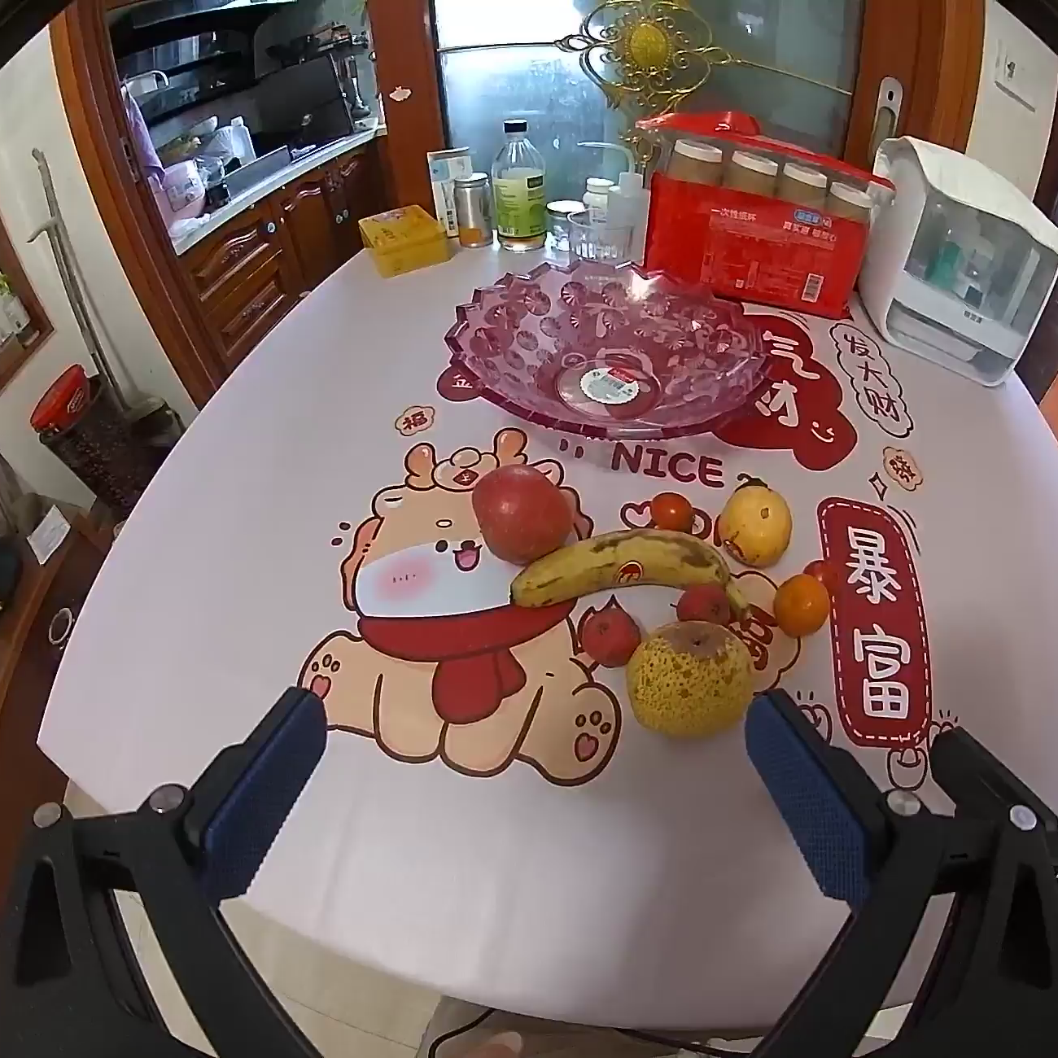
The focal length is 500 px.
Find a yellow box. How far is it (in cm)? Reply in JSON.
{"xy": [404, 240], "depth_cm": 57.6}
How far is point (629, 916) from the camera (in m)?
0.222
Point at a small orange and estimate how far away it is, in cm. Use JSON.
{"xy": [802, 604], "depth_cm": 28.5}
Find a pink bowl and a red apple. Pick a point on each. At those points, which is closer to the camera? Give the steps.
Pink bowl: at (594, 351), depth ≈ 47.4 cm
Red apple: at (522, 512), depth ≈ 30.0 cm
Compare the depths: 30.0 < 47.4
Closer to the camera: red apple
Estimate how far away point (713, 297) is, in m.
0.425
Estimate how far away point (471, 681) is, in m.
0.302
